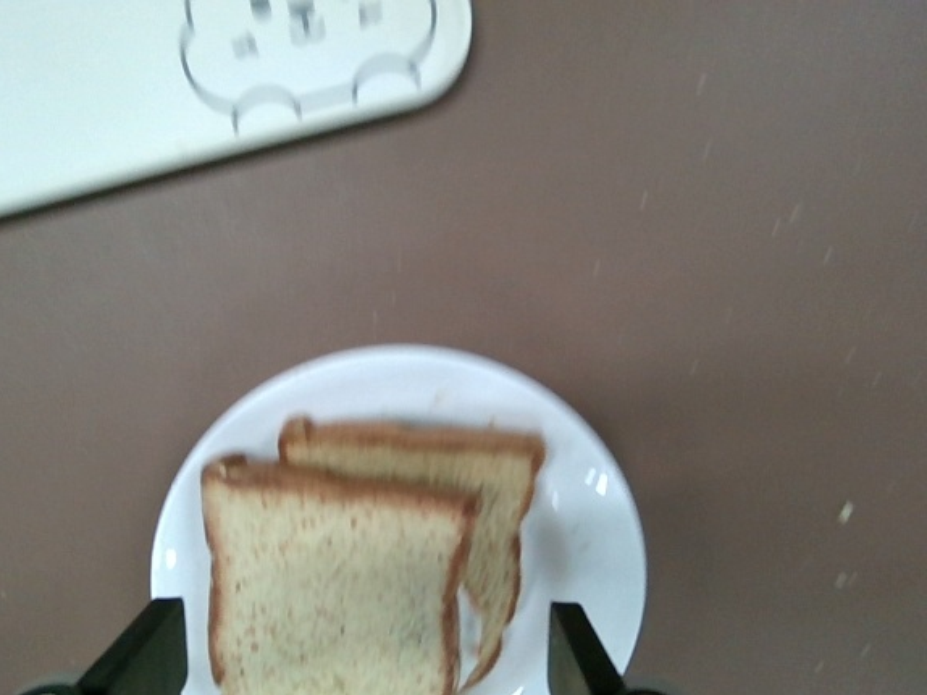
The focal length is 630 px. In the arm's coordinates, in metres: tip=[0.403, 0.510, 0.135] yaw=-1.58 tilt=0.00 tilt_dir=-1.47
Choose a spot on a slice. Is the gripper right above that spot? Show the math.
Slice: at (336, 569)
Going straight down, the gripper lands at: (383, 522)
Gap right in the picture ≈ -0.019 m
Gap up in the picture ≈ -0.019 m
Picture right, in the arm's axes = (cos(yaw), sin(yaw)) = (cos(-1.58), sin(-1.58)) = (-0.009, -1.000)
Picture up, in the arm's axes = (-sin(yaw), cos(yaw)) = (1.000, -0.009)
Move = gap right * picture right + gap up * picture up = -0.019 * (-0.009, -1.000) + (-0.019) * (1.000, -0.009) = (-0.019, 0.019) m
New position = tip + move = (0.403, 0.510) + (-0.019, 0.019) = (0.384, 0.529) m
Distance to move = sqrt((-0.019)^2 + 0.019^2) = 0.027 m
Lined up (within 0.02 m)? 0.027 >= 0.02, so no
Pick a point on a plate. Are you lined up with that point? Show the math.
Plate: at (580, 529)
Going straight down, the gripper lands at: (383, 522)
Gap right in the picture ≈ 0.090 m
Gap up in the picture ≈ -0.021 m
Picture right, in the arm's axes = (cos(yaw), sin(yaw)) = (cos(-1.58), sin(-1.58)) = (-0.009, -1.000)
Picture up, in the arm's axes = (-sin(yaw), cos(yaw)) = (1.000, -0.009)
Move = gap right * picture right + gap up * picture up = 0.090 * (-0.009, -1.000) + (-0.021) * (1.000, -0.009) = (-0.022, -0.090) m
New position = tip + move = (0.403, 0.510) + (-0.022, -0.090) = (0.381, 0.420) m
Distance to move = sqrt((-0.022)^2 + (-0.090)^2) = 0.093 m
Lined up (within 0.02 m)? 0.093 >= 0.02, so no
